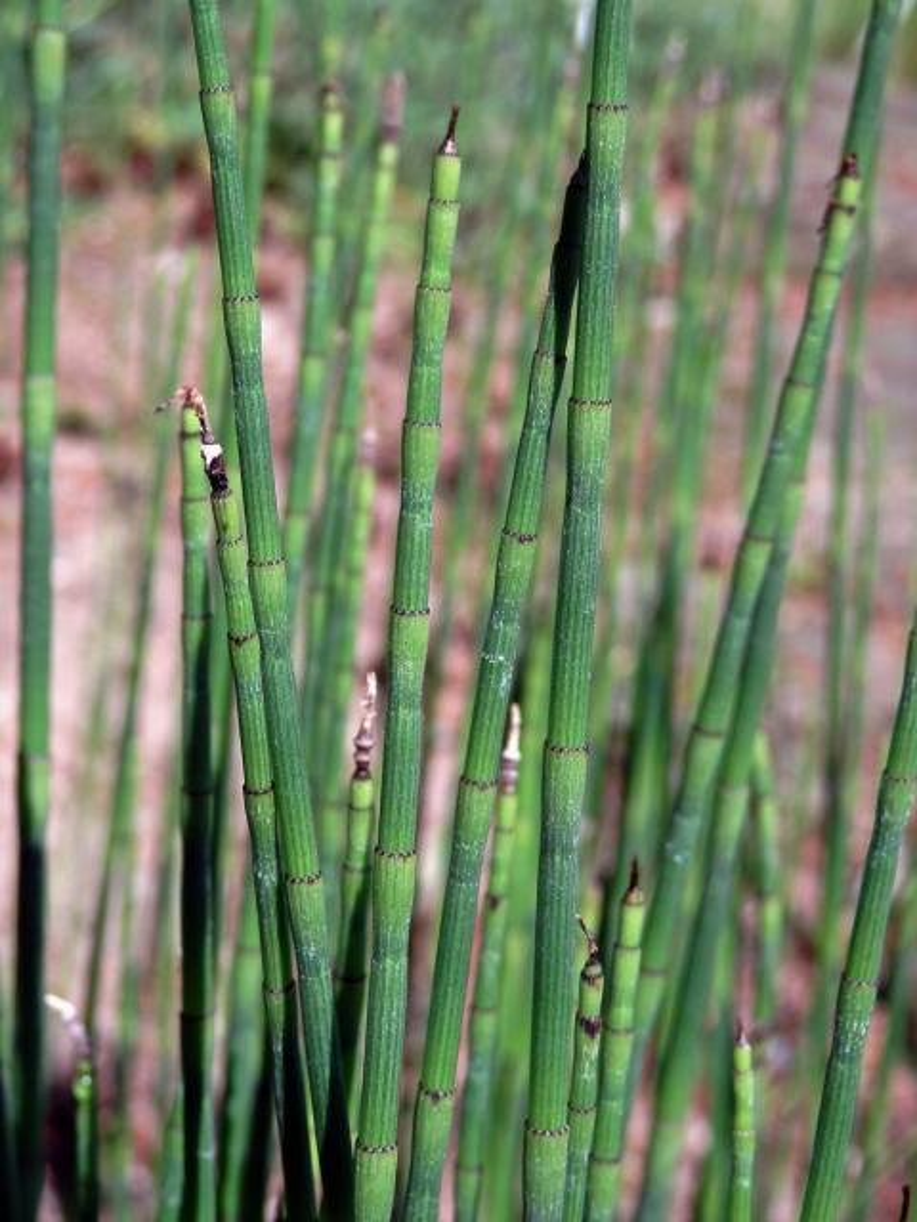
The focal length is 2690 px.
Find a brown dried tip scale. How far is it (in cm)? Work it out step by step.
Location: (365, 732)
Edges: (360, 779), (373, 671)
Size in the image = sqrt((373 - 360)^2 + (779 - 671)^2) = 109 px
True size ≈ 2.2 cm
Distance from the camera = focal length * true size / size in the image = 2690 * 2.2 / 109 = 54.3 cm
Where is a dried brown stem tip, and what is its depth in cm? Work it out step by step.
Location: (205, 436)
Edges: (184, 386), (226, 491)
Size in the image = sqrt((226 - 184)^2 + (491 - 386)^2) = 113 px
True size ≈ 2.2 cm
Distance from the camera = focal length * true size / size in the image = 2690 * 2.2 / 113 = 52.4 cm
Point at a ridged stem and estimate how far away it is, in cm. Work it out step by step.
Location: (193, 833)
Edges: (188, 392), (199, 1217)
Size in the image = sqrt((199 - 188)^2 + (1217 - 392)^2) = 825 px
True size ≈ 18.8 cm
Distance from the camera = focal length * true size / size in the image = 2690 * 18.8 / 825 = 61.3 cm
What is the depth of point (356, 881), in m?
0.594
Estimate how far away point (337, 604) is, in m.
0.704
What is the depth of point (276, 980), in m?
0.564
